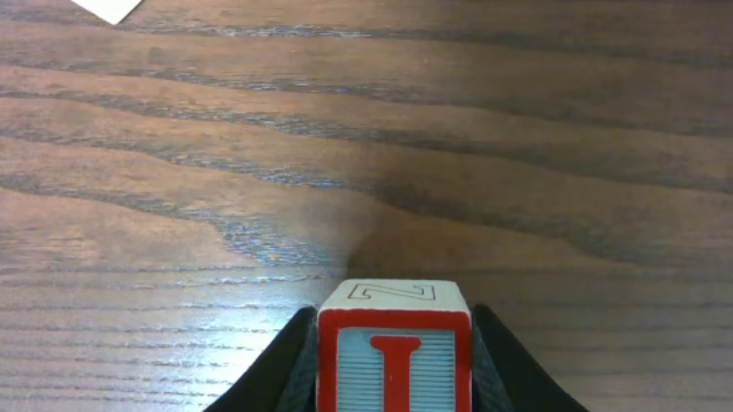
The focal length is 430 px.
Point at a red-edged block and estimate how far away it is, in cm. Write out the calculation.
Location: (388, 319)
Opposite edges: (319, 352), (469, 352)
Size in the image = 469 - 319 = 150 px
True size ≈ 2.8 cm
Distance = focal length × true size / size in the image = 430 × 2.8 / 150 = 8.0 cm
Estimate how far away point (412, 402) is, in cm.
7.9
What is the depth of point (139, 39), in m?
0.119
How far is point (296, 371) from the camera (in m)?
0.073
